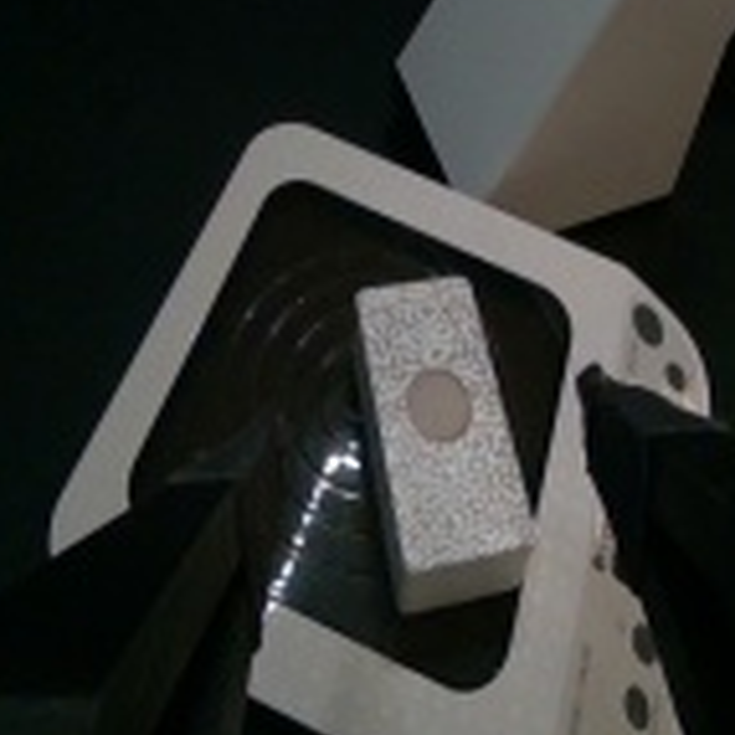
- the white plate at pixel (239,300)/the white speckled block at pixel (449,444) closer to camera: white speckled block
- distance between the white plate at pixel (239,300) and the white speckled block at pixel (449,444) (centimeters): 8
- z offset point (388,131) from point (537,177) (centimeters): 6
